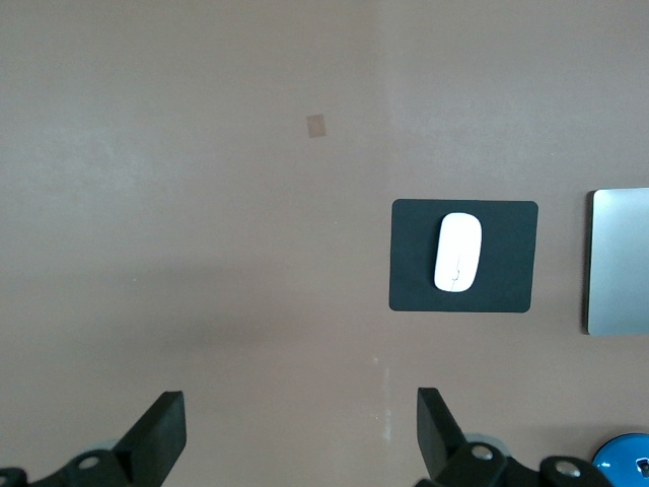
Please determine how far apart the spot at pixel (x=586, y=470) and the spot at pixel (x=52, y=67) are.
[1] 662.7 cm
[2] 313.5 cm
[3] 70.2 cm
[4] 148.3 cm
3

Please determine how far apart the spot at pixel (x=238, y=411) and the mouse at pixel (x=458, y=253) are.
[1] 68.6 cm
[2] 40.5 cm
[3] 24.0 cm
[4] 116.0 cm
2

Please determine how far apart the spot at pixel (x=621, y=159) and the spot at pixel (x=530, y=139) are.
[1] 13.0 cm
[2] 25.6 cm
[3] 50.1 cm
1

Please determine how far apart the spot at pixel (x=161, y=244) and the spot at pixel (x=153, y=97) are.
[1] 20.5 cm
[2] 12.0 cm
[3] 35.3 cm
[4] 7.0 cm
1

